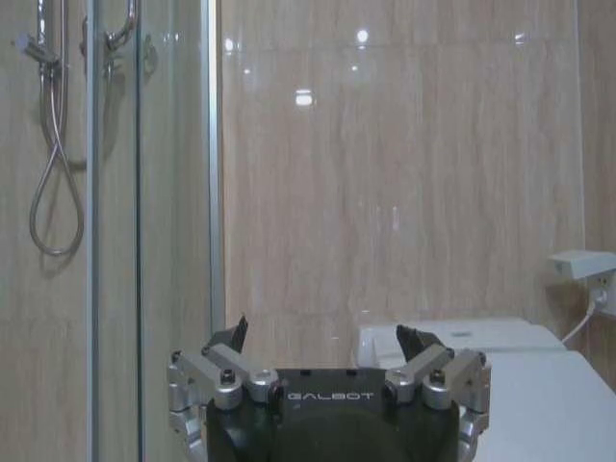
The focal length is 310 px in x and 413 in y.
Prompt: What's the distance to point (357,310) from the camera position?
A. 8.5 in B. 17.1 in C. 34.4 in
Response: C.

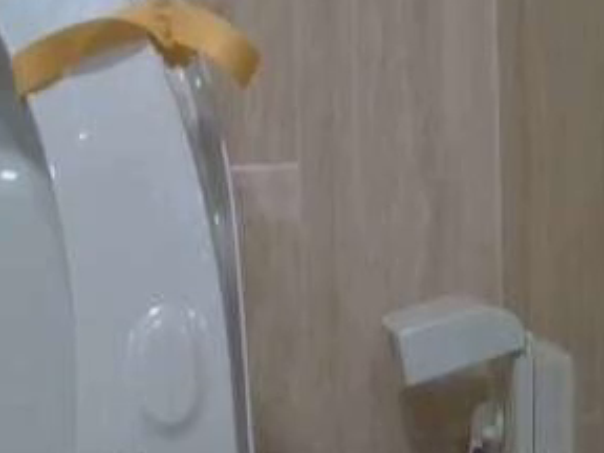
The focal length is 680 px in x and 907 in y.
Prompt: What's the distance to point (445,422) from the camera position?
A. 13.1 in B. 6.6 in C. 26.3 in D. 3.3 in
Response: C.

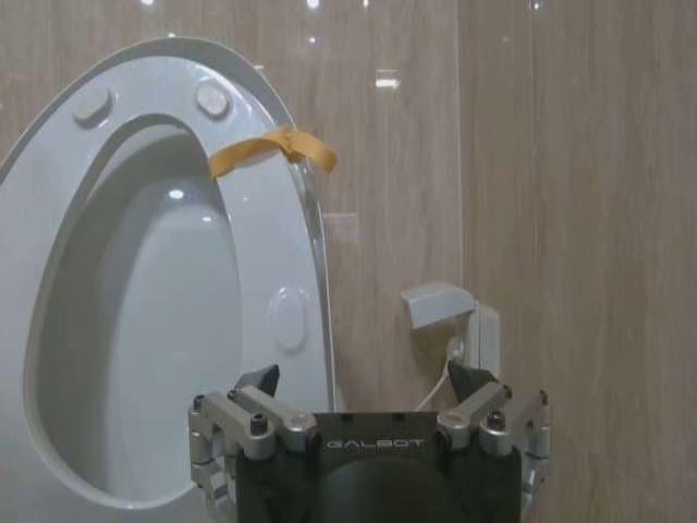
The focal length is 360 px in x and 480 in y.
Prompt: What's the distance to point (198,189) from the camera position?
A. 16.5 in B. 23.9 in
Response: A.

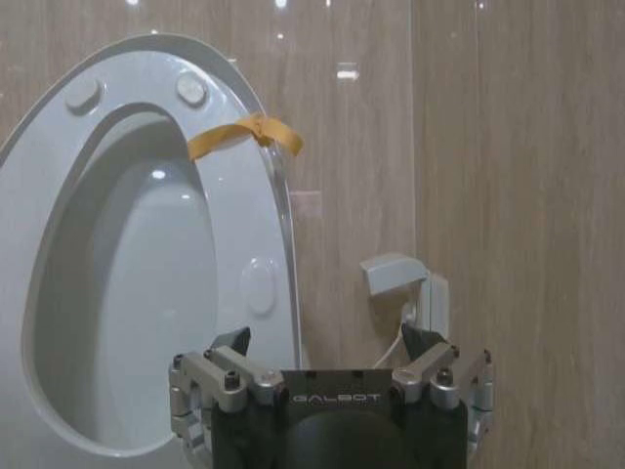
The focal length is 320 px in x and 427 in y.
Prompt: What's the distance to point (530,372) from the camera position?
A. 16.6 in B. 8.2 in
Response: A.

